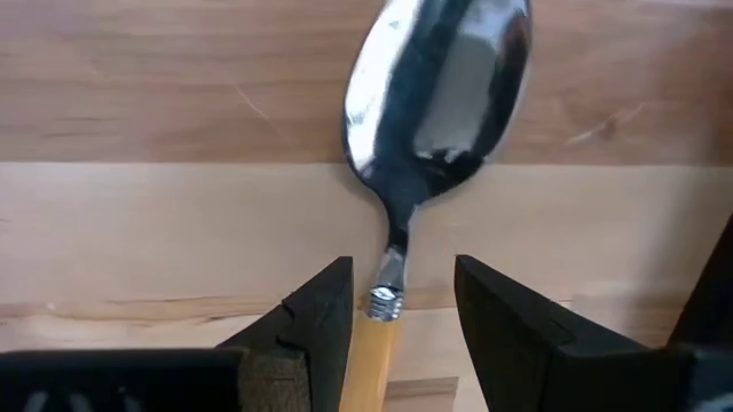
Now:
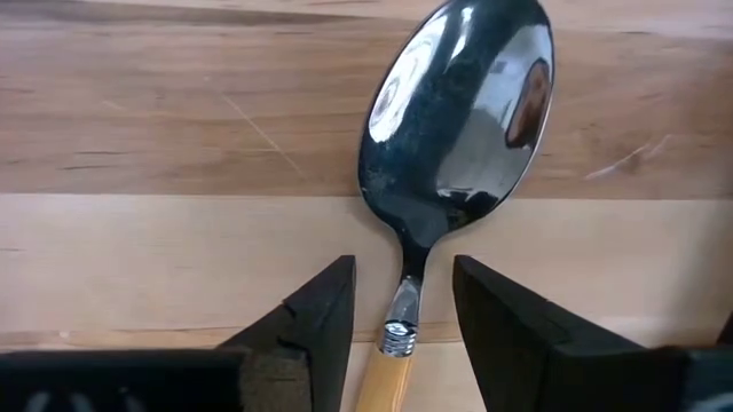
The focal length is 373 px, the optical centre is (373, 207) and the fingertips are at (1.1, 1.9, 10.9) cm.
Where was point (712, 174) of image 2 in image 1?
[683, 141]
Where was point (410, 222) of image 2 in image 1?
[395, 187]
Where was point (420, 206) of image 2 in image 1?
[404, 170]
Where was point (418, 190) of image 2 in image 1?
[401, 154]
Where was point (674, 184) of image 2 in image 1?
[647, 150]
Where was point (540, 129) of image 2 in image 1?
[520, 93]
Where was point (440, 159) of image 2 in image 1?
[421, 121]
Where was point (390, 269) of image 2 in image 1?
[376, 236]
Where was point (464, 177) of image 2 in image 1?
[447, 141]
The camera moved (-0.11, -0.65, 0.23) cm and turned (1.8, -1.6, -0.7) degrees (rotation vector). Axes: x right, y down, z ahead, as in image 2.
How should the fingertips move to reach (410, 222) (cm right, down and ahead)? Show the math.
In image 1: (395, 187)
Lens distortion: small
With the camera's turn undone = (395, 187) rotated by (-1.8, 1.6, 0.7) degrees = (406, 199)
Shift in y = 199 − 222 = -23 px
Pixels from centre = 199 − 207 = -8 px
Depth = (focal length × move down − pixels from centre × move ahead) ÷ shift = (373 × (-0.65) − (-8) × 0.23) ÷ (-23) = (-242.45 − (-1.84)) ÷ (-23) = -240.61 ÷ (-23) = 10.5 cm
Right of the camera = (x − centre x) × depth ÷ focal length = (410 − 373) × 10.5 ÷ 373 = 1.0 cm
Down from the camera = (y − centre y) × depth ÷ focal length = (222 − 207) × 10.5 ÷ 373 = 0.4 cm
From the fingertips = (right, down, depth) − fingertips = (1.0, 0.4, 10.5) − (1.1, 1.9, 10.9) = (-0.1, -1.5, -0.4) cm
Between the fingers? maybe
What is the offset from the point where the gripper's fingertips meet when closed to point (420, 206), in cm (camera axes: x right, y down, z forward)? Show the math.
In image 1: (404, 170)
Lens distortion: small
With the camera's turn undone = (404, 170) rotated by (-1.8, 1.6, 0.7) degrees = (415, 182)
Shift in y = 182 − 206 = -24 px
Pixels from centre = 182 − 207 = -25 px
Depth = (focal length × move down − pixels from centre × move ahead) ÷ shift = (373 × (-0.65) − (-25) × 0.23) ÷ (-24) = (-242.45 − (-5.75)) ÷ (-24) = -236.7 ÷ (-24) = 9.9 cm
Right of the camera = (x − centre x) × depth ÷ focal length = (420 − 373) × 9.9 ÷ 373 = 1.2 cm
Down from the camera = (y − centre y) × depth ÷ focal length = (206 − 207) × 9.9 ÷ 373 = 0.0 cm
From the fingertips = (right, down, depth) − fingertips = (1.2, 0.0, 9.9) − (1.1, 1.9, 10.9) = (0.1, -1.9, -1.0) cm
Between the fingers? no
